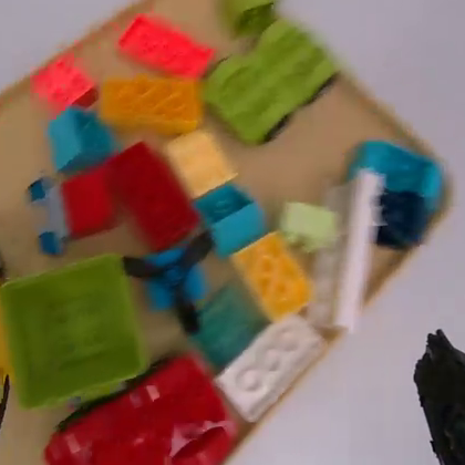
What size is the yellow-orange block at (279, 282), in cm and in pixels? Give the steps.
Real size ≈ 5.0 cm
Edges: (253, 242), (298, 312)
Size in pixels = √((298 − 253)² + (312 − 242)²) = 83 px
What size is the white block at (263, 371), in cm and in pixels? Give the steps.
Real size ≈ 6.6 cm
Edges: (232, 403), (310, 325)
Size in pixels = √((310 − 232)² + (403 − 325)²) = 110 px
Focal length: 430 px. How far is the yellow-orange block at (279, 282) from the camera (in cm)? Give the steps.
Depth = focal length × real size / size in pixels = 430 × 5.0 / 83 = 25.9 cm
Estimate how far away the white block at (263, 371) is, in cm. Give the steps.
Depth = focal length × real size / size in pixels = 430 × 6.6 / 110 = 25.8 cm
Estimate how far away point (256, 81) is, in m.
0.292
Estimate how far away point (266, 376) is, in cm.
25.5
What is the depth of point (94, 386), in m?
0.222
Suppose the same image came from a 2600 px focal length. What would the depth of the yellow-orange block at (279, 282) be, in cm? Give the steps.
Depth = focal length × real size / size in pixels = 2600 × 5.0 / 83 = 156.6 cm
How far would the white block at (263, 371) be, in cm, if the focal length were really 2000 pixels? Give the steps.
Depth = focal length × real size / size in pixels = 2000 × 6.6 / 110 = 120.0 cm
